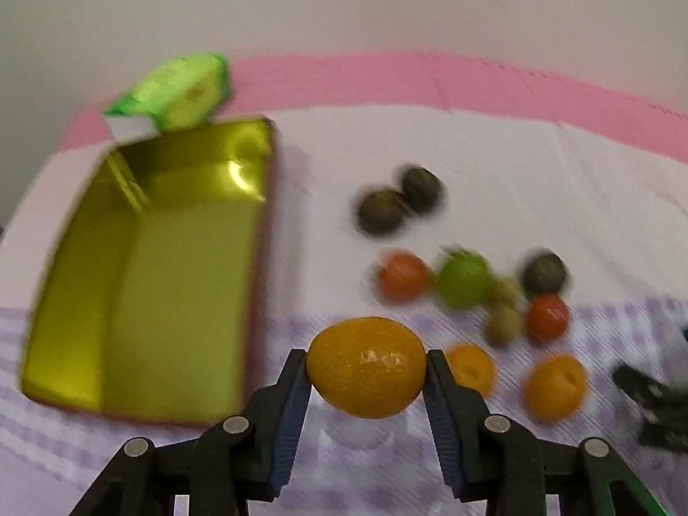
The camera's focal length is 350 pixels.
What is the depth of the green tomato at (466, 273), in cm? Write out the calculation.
Actual size: about 3.7 cm
Opposite edges: (454, 308), (474, 252)
Size in pixels = sqrt((474 - 454)^2 + (308 - 252)^2) = 59 px
Depth = focal length * actual size / size in pixels = 350 * 3.7 / 59 = 21.9 cm
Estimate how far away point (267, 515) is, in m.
0.153
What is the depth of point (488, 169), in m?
0.300
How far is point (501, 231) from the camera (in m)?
0.261
